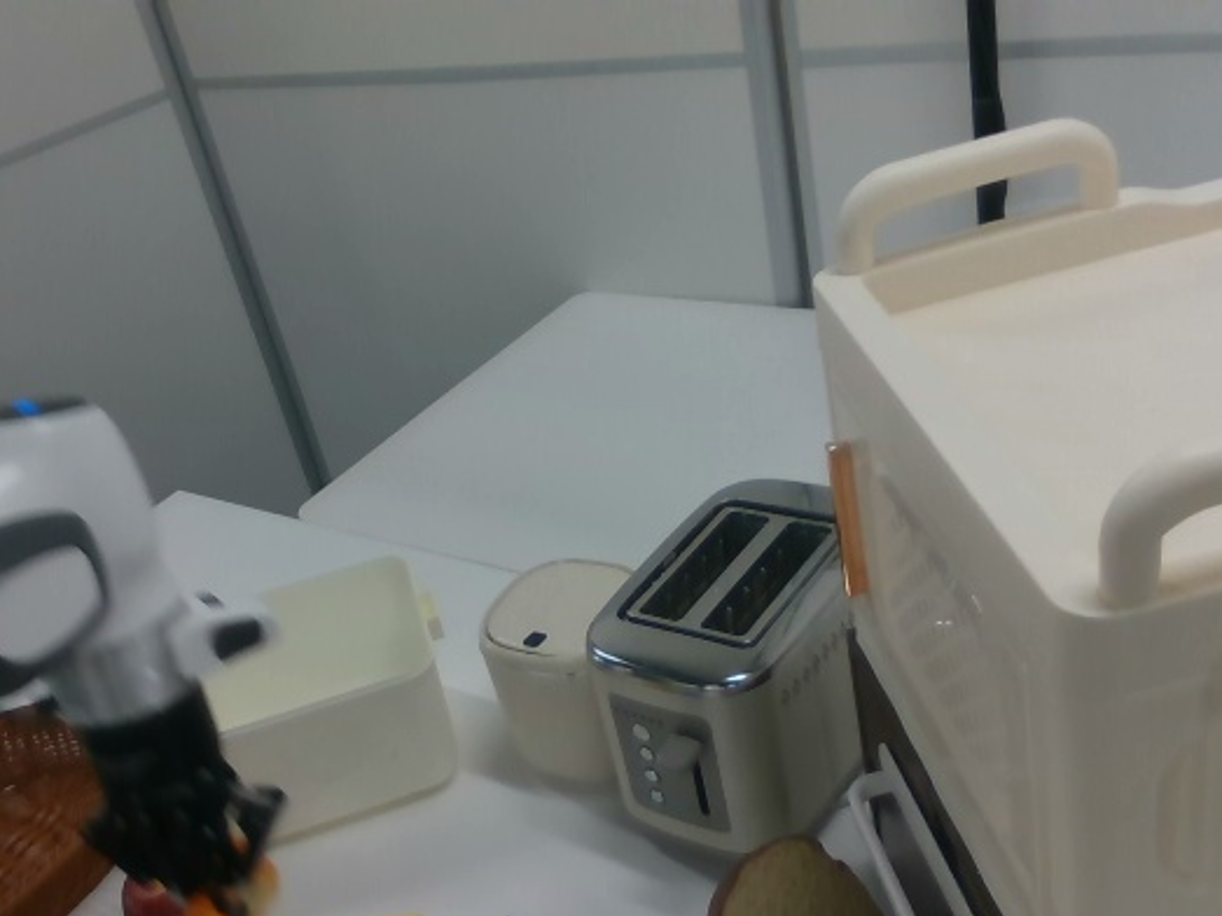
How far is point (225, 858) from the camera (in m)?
0.888
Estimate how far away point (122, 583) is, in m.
0.772
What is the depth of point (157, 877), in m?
0.886
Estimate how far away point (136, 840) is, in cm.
89.0
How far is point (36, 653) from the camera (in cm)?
70.0
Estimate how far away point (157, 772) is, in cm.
81.4
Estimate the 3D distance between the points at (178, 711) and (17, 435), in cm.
18.5
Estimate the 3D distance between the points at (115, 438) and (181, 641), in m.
0.119
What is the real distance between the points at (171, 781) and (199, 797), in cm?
3.1
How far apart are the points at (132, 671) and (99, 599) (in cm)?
6.3
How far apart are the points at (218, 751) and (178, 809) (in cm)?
4.1
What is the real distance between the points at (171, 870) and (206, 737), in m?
0.100
